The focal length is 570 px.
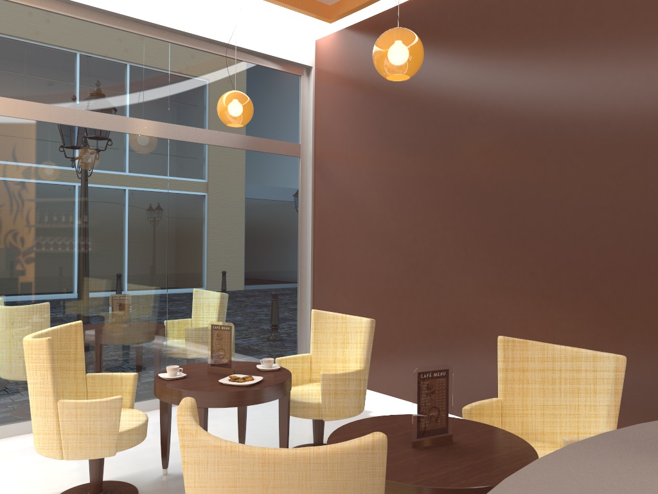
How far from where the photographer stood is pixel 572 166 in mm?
3931

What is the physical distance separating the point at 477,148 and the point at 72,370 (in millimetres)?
3405

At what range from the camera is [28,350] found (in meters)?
3.09

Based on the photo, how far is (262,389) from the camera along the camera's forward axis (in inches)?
132

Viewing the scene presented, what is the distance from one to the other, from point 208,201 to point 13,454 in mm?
2674

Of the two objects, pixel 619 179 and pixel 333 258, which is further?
pixel 333 258

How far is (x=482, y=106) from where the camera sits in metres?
4.60

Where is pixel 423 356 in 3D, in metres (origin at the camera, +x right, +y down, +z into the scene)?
(0.84, 0.98, 5.10)

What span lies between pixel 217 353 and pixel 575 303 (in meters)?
2.45

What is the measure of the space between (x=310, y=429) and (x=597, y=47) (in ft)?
11.7

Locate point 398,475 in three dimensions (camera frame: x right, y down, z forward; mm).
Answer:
(255, 837, 2088)

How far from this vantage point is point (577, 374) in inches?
119

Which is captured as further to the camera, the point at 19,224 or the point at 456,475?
the point at 19,224

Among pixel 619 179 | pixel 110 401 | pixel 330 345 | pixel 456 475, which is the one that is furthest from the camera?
pixel 330 345

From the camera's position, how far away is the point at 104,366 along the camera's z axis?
493cm

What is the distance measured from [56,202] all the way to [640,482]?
4.66m

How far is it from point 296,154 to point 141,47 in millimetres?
1914

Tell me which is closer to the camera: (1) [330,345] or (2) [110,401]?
(2) [110,401]

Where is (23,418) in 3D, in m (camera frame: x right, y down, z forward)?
(-2.43, 1.36, 4.52)

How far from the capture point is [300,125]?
6311 mm

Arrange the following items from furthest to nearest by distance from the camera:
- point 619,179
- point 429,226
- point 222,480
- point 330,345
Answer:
point 429,226 → point 330,345 → point 619,179 → point 222,480

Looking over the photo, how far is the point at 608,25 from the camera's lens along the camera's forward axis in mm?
3713

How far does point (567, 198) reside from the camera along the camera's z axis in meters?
3.96
